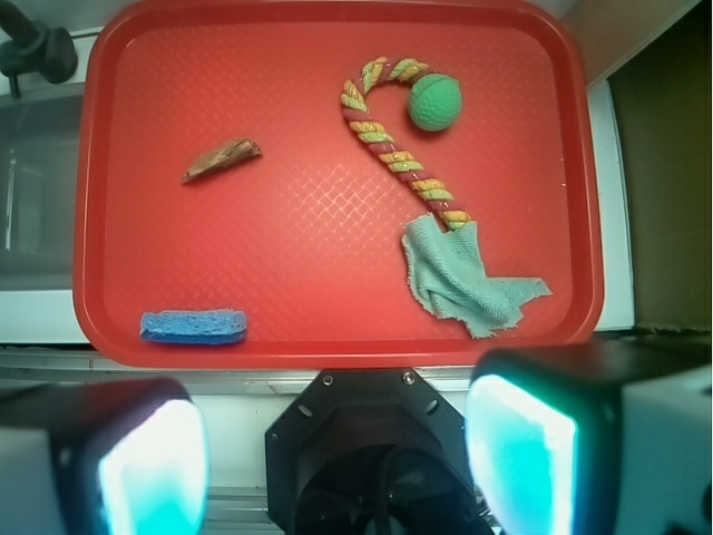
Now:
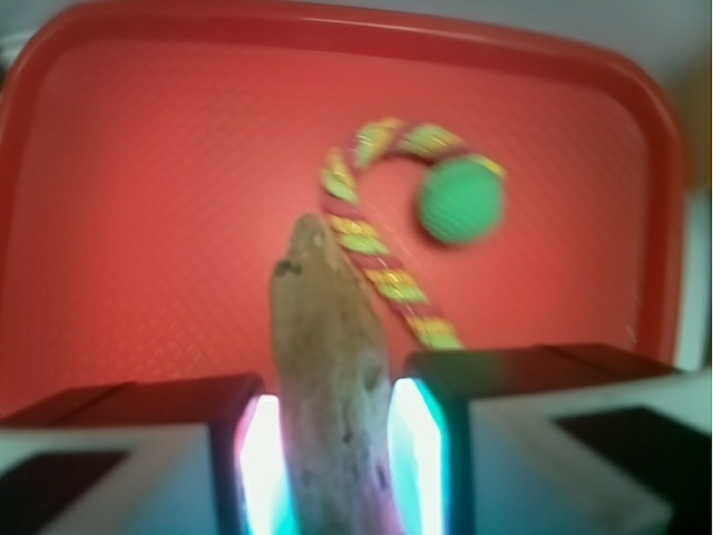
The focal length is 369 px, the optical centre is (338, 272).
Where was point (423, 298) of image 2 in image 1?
[421, 167]
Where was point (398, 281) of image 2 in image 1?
[404, 158]
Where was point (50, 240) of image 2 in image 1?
[145, 169]
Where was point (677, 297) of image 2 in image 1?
[589, 151]
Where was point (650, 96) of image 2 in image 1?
[549, 27]
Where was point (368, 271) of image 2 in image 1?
[381, 155]
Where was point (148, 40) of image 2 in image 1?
[200, 24]
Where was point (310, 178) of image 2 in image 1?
[332, 104]
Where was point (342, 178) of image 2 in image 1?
[357, 97]
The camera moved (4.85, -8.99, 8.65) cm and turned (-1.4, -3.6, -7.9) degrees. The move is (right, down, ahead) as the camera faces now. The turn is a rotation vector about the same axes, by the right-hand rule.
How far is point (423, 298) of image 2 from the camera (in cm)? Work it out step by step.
Match in image 1: (421, 167)
Lens distortion: small
With the camera's turn undone = (421, 167) rotated by (1.4, 3.6, 7.9) degrees = (461, 170)
Disparity in y = 170 - 298 = -128 px
Pixels from centre = 170 - 272 = -102 px
Depth = (focal length * move down - pixels from centre * move ahead) / disparity = (369 * (-8.99) - (-102) * 8.65) / (-128) = (-3317.31 - (-882.3)) / (-128) = -2435.01 / (-128) = 19.0 cm
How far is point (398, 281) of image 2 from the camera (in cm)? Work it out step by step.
Match in image 1: (404, 158)
Lens distortion: small
With the camera's turn undone = (404, 158) rotated by (1.4, 3.6, 7.9) degrees = (445, 158)
Disparity in y = 158 - 281 = -123 px
Pixels from centre = 158 - 272 = -114 px
Depth = (focal length * move down - pixels from centre * move ahead) / disparity = (369 * (-8.99) - (-114) * 8.65) / (-123) = (-3317.31 - (-986.1)) / (-123) = -2331.21 / (-123) = 19.0 cm
